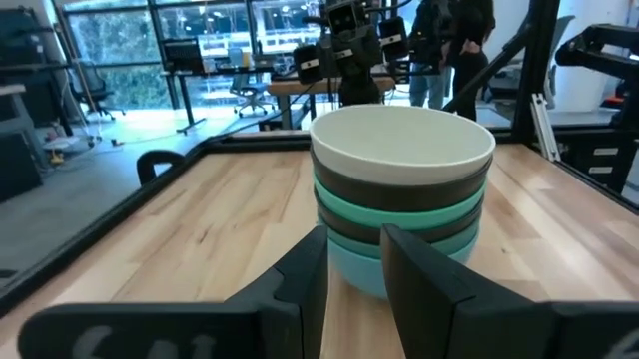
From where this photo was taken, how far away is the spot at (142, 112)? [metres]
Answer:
5.081 metres
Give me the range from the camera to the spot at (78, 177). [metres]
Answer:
3.199 metres
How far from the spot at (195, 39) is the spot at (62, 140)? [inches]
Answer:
83.7 inches
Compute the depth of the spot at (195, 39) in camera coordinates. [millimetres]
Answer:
4405 millimetres
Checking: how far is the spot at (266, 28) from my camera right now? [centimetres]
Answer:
442.7 centimetres
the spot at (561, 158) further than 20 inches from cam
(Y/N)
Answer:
Y
